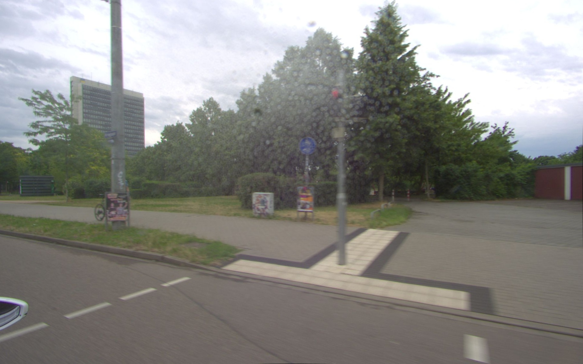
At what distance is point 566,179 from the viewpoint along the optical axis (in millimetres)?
19980

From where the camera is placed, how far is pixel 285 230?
907cm

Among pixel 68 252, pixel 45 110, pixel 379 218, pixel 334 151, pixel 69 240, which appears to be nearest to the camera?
pixel 68 252

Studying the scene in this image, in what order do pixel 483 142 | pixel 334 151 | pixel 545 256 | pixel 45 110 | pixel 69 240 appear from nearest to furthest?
pixel 545 256
pixel 69 240
pixel 334 151
pixel 45 110
pixel 483 142

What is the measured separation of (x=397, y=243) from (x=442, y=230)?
272 centimetres

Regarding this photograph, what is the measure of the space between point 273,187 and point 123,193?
768 cm

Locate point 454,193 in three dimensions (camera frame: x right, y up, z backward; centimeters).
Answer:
(1231, -43, -2262)

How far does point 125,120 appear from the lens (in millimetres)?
9895

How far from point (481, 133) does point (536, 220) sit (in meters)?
22.0

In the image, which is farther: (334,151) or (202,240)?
(334,151)

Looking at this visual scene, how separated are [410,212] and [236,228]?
9.56 meters

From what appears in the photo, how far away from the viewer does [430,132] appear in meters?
21.8

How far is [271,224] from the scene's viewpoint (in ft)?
33.3

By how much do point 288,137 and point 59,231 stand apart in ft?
49.0

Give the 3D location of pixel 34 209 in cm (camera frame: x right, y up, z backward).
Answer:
(-1446, -120, -1676)

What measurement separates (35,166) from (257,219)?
6959 cm

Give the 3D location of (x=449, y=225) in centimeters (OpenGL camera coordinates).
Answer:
(547, -126, -1033)

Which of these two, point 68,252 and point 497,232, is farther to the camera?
point 497,232

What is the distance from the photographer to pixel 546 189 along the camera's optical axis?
70.6 ft

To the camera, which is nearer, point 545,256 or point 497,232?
point 545,256

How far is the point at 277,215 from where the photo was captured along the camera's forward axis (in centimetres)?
1219

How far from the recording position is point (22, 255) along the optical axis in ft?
22.1

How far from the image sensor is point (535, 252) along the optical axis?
5.94 m
